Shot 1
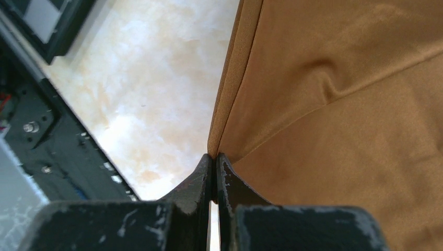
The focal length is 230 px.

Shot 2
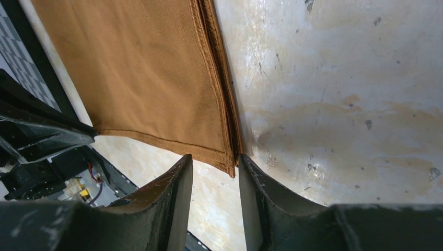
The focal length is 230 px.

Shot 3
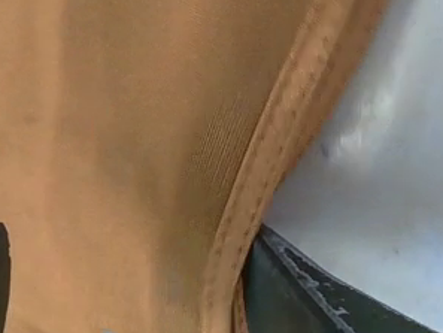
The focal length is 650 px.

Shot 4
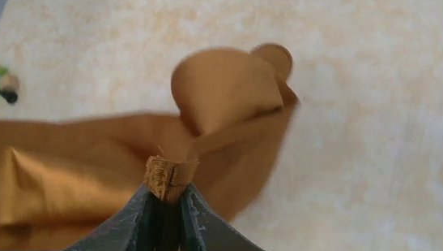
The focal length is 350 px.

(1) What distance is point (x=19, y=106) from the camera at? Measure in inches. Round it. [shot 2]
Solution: ~10 in
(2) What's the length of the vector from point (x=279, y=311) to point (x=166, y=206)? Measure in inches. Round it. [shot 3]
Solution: ~2 in
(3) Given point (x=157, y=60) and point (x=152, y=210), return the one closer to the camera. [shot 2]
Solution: point (x=152, y=210)
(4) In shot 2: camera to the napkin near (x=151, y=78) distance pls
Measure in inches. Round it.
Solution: ~7 in
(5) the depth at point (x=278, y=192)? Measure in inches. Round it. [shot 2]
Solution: ~3 in
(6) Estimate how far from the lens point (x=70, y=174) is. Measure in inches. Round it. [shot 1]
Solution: ~11 in
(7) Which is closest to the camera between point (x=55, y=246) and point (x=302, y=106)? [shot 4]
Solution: point (x=55, y=246)
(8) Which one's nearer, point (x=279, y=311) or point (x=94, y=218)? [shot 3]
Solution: point (x=279, y=311)
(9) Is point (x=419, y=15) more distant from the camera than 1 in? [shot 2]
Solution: yes
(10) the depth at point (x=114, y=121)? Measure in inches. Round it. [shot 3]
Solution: ~6 in
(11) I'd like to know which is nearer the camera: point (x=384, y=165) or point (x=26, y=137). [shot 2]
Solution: point (x=384, y=165)
